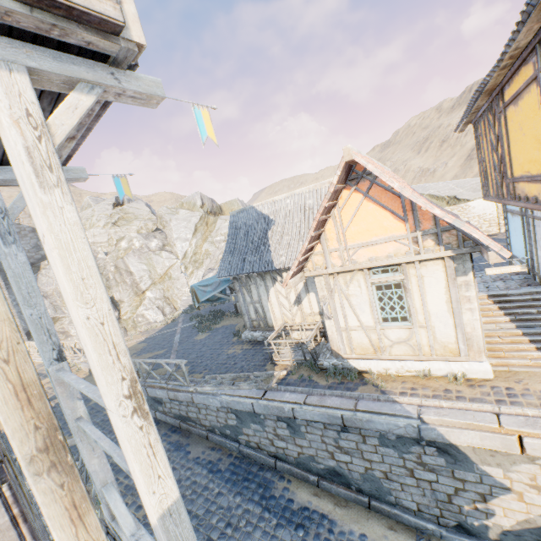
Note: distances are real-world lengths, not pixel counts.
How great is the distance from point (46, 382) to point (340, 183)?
18386 millimetres

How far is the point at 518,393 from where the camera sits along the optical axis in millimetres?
6199

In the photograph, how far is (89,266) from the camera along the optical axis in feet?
7.38

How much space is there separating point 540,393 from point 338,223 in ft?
19.7

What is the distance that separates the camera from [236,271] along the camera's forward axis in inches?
495

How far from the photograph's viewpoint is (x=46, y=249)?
7.20 feet

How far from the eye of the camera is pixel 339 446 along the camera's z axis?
24.4 ft

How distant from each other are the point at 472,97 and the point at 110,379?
32.0ft

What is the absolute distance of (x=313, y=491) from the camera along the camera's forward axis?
7.95 m

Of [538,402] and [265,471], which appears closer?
[538,402]

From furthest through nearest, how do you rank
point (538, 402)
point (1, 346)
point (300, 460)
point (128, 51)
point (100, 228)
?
point (100, 228)
point (300, 460)
point (538, 402)
point (128, 51)
point (1, 346)

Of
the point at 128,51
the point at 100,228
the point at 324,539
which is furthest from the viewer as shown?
the point at 100,228

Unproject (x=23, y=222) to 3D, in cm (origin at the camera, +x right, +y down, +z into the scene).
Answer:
(-2914, -563, 3188)

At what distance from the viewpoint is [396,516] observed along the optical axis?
6.98 metres

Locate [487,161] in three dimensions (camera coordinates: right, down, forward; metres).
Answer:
(7.40, -3.71, 9.23)

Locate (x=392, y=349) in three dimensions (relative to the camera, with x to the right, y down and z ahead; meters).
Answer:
(3.62, 2.34, 8.02)

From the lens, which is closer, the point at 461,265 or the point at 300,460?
the point at 461,265

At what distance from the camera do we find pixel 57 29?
203cm

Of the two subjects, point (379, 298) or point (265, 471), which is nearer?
point (379, 298)

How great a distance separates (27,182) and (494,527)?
10048 mm

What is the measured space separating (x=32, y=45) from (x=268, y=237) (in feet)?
35.1

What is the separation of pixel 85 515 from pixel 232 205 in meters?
41.5

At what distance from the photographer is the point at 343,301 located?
27.4ft
